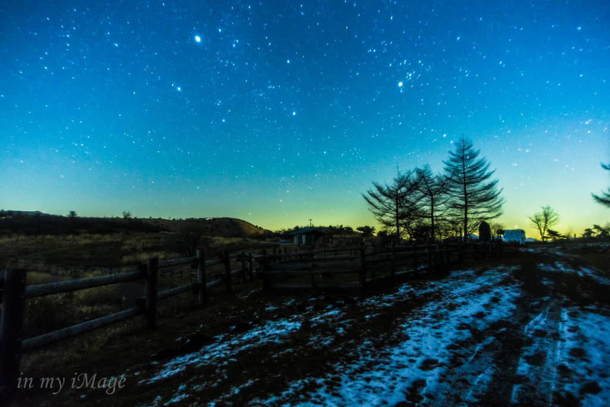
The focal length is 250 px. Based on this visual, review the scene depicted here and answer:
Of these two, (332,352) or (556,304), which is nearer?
(332,352)

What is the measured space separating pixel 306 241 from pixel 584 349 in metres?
48.8

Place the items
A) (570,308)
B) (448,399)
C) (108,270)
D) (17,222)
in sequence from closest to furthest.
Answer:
(448,399) < (570,308) < (108,270) < (17,222)

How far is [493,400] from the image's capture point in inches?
102

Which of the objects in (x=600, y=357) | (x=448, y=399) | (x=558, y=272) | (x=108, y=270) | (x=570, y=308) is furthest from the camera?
(x=108, y=270)

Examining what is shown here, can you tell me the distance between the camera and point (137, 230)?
173 feet

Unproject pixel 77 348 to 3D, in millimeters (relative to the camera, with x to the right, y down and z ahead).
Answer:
(-4306, 2742, 4758)

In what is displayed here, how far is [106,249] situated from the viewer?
101 feet

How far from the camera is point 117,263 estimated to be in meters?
25.1

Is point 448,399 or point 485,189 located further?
point 485,189

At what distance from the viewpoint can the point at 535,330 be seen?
14.5ft

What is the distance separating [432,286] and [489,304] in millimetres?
2047

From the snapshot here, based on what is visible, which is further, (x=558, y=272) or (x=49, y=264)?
(x=49, y=264)

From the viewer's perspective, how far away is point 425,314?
5301 millimetres

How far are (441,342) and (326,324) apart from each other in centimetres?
206

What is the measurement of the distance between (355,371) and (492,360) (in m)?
1.91

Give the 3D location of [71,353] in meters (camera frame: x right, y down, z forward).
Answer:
(-4.05, 2.60, 4.35)

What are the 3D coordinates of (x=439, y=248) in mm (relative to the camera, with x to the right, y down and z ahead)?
(7018, 2324, 13062)

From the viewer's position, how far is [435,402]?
8.54 feet

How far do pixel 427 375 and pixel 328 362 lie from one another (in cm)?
125

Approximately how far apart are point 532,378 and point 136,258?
32028mm

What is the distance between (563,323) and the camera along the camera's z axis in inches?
183

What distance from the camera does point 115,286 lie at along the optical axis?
13.9 m
